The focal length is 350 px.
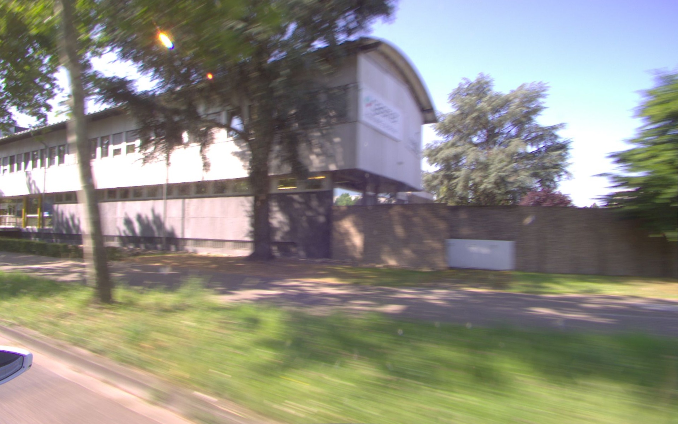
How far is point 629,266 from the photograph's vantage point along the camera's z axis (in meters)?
12.2

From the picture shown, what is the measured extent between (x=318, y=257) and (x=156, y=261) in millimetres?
6591

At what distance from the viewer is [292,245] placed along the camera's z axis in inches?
639

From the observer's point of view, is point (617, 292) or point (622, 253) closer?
point (617, 292)

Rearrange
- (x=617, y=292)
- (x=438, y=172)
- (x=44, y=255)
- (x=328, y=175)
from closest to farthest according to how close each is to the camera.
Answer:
(x=617, y=292) → (x=328, y=175) → (x=44, y=255) → (x=438, y=172)

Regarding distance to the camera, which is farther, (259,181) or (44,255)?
(44,255)

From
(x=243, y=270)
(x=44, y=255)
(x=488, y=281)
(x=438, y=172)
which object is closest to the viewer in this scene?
(x=488, y=281)

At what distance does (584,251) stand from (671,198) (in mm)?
3553

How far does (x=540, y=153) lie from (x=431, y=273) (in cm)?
3346

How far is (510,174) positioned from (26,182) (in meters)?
42.9

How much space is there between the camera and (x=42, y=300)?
637cm

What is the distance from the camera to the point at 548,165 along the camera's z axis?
34401 mm

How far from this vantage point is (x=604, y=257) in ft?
40.8

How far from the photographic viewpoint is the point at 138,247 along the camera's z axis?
22.2 meters

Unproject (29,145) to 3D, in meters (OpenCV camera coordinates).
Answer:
(-26.18, -5.95, 29.31)

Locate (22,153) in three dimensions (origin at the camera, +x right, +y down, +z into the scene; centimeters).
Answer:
(-2757, -543, 3014)

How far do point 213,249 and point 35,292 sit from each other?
12103 mm

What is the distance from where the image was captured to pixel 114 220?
23.6 m

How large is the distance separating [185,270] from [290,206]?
5.86 meters

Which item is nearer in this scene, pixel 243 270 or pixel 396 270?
pixel 243 270

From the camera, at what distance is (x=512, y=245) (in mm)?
12942

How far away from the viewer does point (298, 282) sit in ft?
31.0

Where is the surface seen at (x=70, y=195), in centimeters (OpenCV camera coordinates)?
(-2338, -193, 3012)
